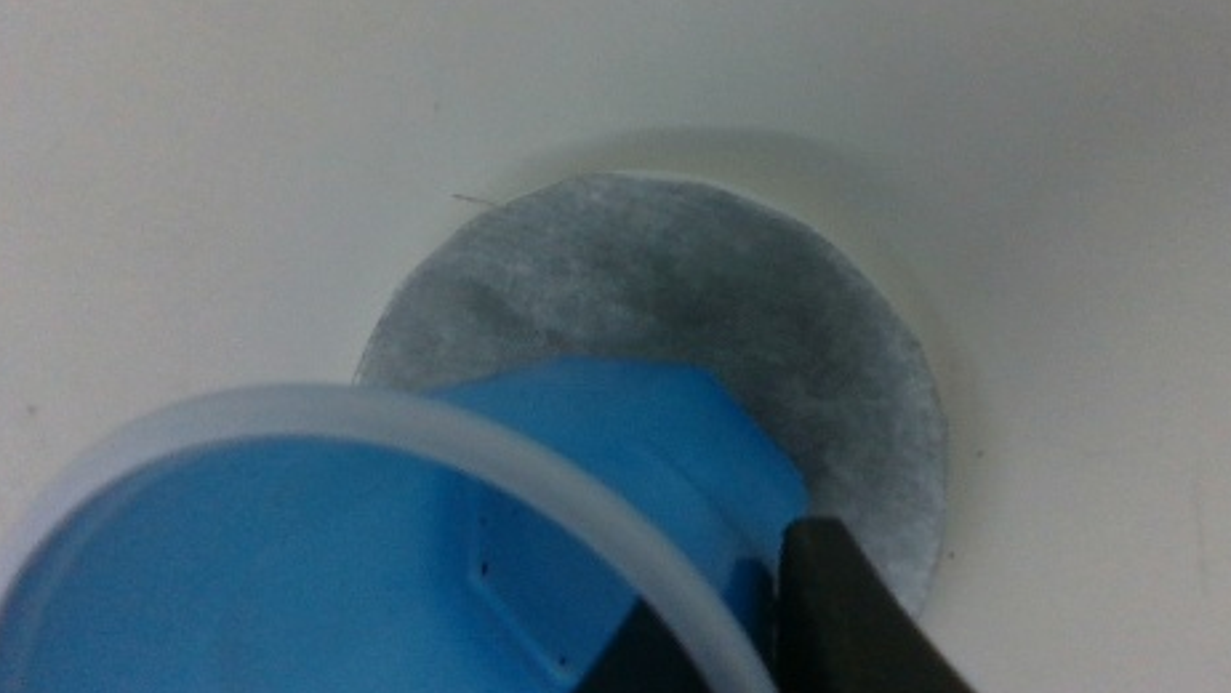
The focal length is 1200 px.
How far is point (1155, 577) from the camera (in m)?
0.171
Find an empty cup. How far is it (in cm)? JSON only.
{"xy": [371, 593], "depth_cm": 17.4}
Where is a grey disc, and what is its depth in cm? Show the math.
Position in the image: (718, 339)
Edges: (443, 244), (947, 454)
Span in pixels = sqrt((947 - 443)^2 + (454 - 244)^2) = 546 px
Real span ≈ 8.0 cm
Distance from the camera = focal length * real span / span in pixels = 1200 * 8.0 / 546 = 17.6 cm
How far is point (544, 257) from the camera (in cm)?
17.6
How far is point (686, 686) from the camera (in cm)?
8.5
